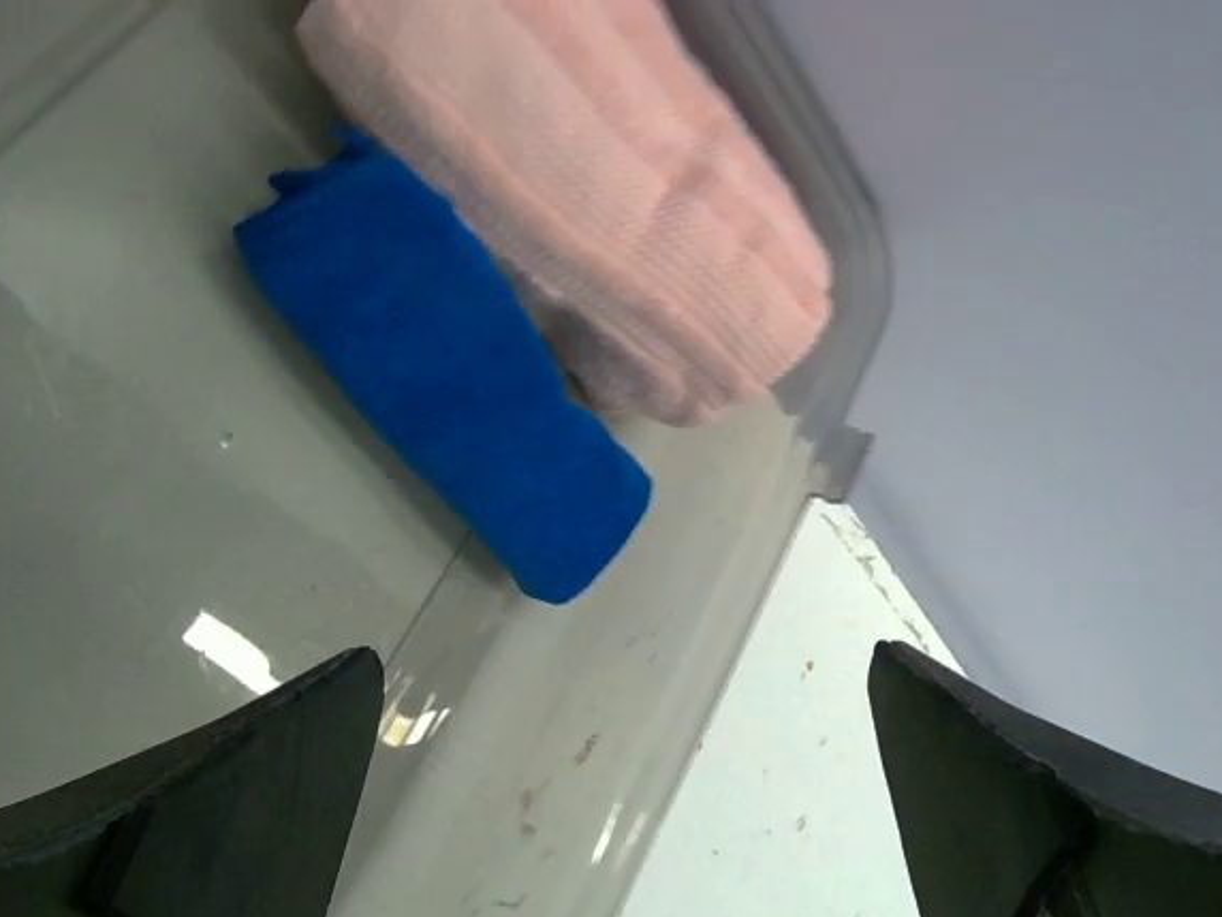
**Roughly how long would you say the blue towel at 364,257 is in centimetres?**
approximately 15.7 centimetres

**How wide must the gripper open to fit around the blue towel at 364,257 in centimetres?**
approximately 6.0 centimetres

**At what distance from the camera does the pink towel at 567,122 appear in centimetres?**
approximately 24.6 centimetres

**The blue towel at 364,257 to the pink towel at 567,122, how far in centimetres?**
approximately 7.2 centimetres

